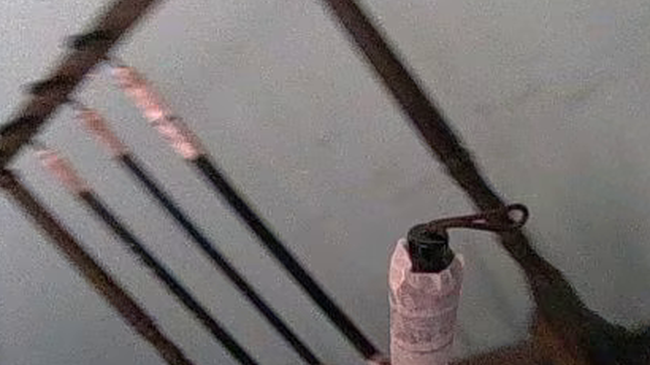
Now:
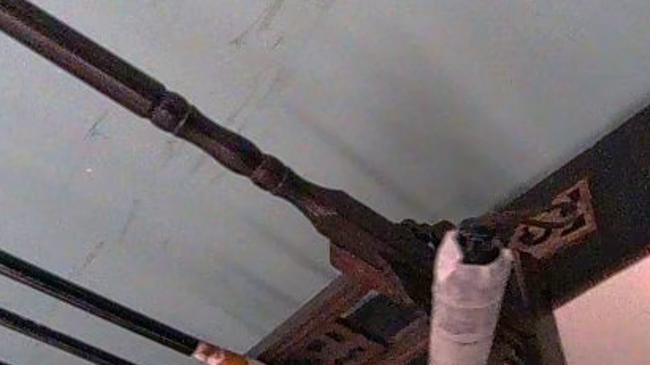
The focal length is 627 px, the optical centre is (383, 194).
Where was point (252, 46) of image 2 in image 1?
[492, 119]
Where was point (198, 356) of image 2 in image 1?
[375, 364]
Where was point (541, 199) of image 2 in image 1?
out of view
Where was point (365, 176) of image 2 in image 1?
hidden
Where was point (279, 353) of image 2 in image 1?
out of view
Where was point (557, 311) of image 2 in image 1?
out of view
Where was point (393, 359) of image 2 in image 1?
out of view
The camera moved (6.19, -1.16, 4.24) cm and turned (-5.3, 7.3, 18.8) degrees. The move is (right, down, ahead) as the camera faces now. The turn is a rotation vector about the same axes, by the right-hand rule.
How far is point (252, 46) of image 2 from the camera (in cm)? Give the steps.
Match in image 1: (492, 119)
Lens distortion: small
Corrected for the turn = (492, 119) rotated by (5.3, -7.3, -18.8) degrees = (374, 43)
Parallax in x = 374 − 252 = 122 px
Pixels from centre = 374 − 383 = -9 px
Depth = (focal length × move right − pixels from centre × move ahead) / parallax = (627 × 6.19 − (-9) × 4.24) / 122 = (3881.13 − (-38.16)) / 122 = 3919.29 / 122 = 32.1 cm
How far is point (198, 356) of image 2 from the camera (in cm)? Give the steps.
Match in image 1: (375, 364)
Lens distortion: small
Corrected for the turn = (375, 364) rotated by (5.3, -7.3, -18.8) degrees = (342, 311)
Parallax in x = 342 − 198 = 144 px
Pixels from centre = 342 − 383 = -41 px
Depth = (focal length × move right − pixels from centre × move ahead) / parallax = (627 × 6.19 − (-41) × 4.24) / 144 = (3881.13 − (-173.84)) / 144 = 4054.97 / 144 = 28.2 cm
